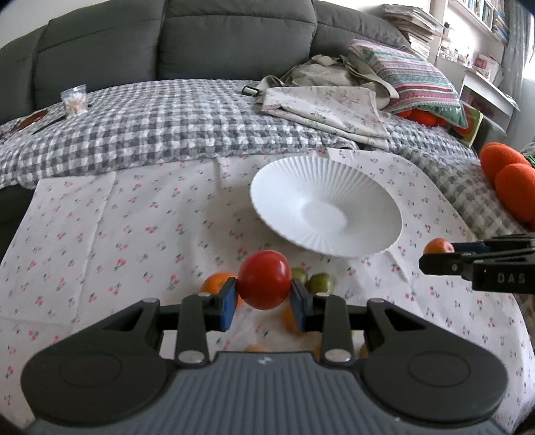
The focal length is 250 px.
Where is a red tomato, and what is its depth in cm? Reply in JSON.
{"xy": [265, 279], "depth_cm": 13.4}
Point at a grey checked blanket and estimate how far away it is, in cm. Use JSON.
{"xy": [150, 124], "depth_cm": 41.5}
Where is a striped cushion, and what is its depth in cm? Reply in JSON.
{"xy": [415, 77], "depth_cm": 56.5}
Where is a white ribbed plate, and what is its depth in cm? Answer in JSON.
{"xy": [284, 187], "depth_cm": 36.2}
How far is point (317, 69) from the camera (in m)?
0.687
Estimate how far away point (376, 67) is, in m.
0.610
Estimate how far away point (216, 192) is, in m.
0.372
